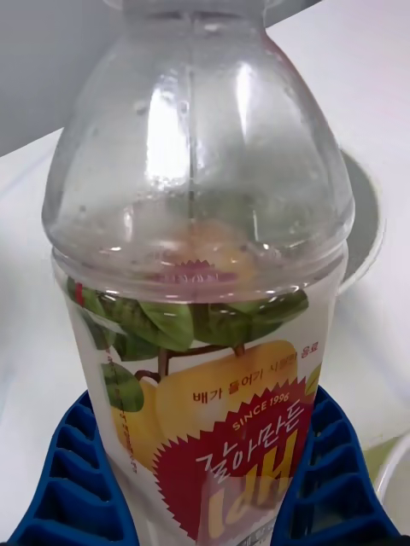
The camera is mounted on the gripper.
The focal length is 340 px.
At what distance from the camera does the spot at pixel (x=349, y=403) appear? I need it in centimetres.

The distance between the lens and the spot at pixel (x=349, y=403) is 41.5 centimetres.

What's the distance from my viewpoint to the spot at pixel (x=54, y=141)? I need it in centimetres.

The z-distance from the camera to the spot at pixel (x=54, y=141) is 74.7 centimetres.

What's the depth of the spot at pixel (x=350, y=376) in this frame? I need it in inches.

The spot at pixel (x=350, y=376) is at a depth of 16.9 inches.

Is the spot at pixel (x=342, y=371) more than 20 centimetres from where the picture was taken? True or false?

True.

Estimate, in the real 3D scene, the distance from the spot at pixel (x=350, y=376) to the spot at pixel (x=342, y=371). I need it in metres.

Between the spot at pixel (x=350, y=376) and the spot at pixel (x=342, y=371), the distance is 0.011 metres.

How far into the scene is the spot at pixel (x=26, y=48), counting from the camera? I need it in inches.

The spot at pixel (x=26, y=48) sits 27.6 inches from the camera.

